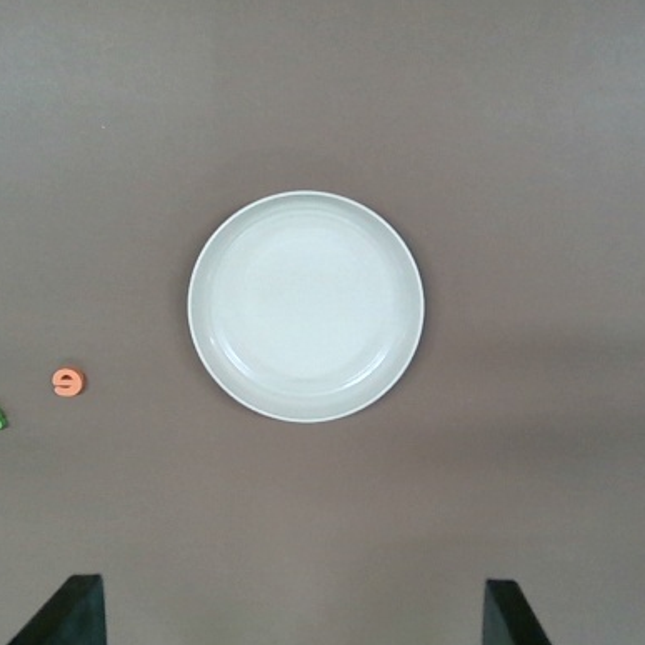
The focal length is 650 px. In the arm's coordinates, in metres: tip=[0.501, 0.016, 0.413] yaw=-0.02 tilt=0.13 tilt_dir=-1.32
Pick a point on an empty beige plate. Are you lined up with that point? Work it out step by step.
Empty beige plate: at (307, 307)
Where the gripper would land: (308, 313)
Offset right in the picture ≈ 0.000 m
Offset up in the picture ≈ 0.005 m
Picture right, in the arm's axes = (cos(yaw), sin(yaw)) = (cos(-0.02), sin(-0.02)) = (1.000, -0.020)
Picture up, in the arm's axes = (-sin(yaw), cos(yaw)) = (0.020, 1.000)
Move = offset right * picture right + offset up * picture up = 0.000 * (1.000, -0.020) + 0.005 * (0.020, 1.000) = (0.000, 0.005) m
Goal = tip + move = (0.501, 0.016) + (0.000, 0.005) = (0.501, 0.021) m
Distance to move = sqrt(0.000^2 + 0.005^2) = 0.005 m
Lined up (within 0.02 m)? 0.005 < 0.02, so yes
